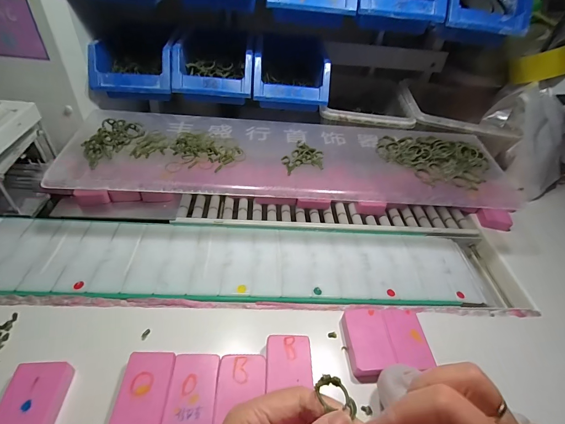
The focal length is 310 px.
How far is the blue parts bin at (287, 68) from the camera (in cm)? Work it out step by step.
Edges: (253, 72), (330, 72)
True size ≈ 13.8 cm
Size in the image = 330 − 253 = 77 px
Distance = focal length × true size / size in the image = 310 × 13.8 / 77 = 55.6 cm
